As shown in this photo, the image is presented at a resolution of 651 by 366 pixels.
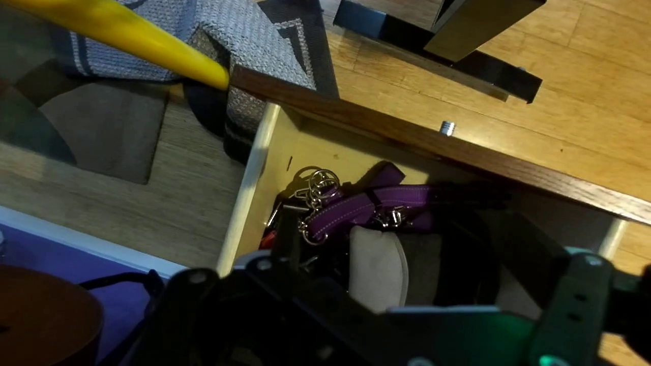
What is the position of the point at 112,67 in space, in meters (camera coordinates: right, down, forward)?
(-0.694, -0.378, 1.202)

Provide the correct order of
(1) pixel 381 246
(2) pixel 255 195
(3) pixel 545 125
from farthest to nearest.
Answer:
(3) pixel 545 125
(1) pixel 381 246
(2) pixel 255 195

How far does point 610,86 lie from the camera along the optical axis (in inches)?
44.65

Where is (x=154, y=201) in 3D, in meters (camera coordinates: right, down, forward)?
(-0.614, 0.058, 1.321)

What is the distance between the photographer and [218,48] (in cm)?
98.9

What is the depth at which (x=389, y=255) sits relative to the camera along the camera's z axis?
0.398m

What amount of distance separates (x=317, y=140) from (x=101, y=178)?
45.81 inches

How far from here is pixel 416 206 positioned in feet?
1.429

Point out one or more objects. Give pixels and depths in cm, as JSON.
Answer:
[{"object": "purple strap", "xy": [397, 197], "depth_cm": 43.1}, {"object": "bag", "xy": [377, 267], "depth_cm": 39.3}]

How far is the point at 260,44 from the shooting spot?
1015 millimetres

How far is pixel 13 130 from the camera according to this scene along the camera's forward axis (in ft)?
4.261

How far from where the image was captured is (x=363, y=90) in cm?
118.7

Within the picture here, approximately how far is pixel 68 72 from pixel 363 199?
1281 millimetres

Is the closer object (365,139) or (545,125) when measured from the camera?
(365,139)

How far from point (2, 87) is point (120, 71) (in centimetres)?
44.8

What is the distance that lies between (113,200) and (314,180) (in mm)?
1155

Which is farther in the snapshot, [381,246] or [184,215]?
[184,215]

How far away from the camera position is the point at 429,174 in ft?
1.488
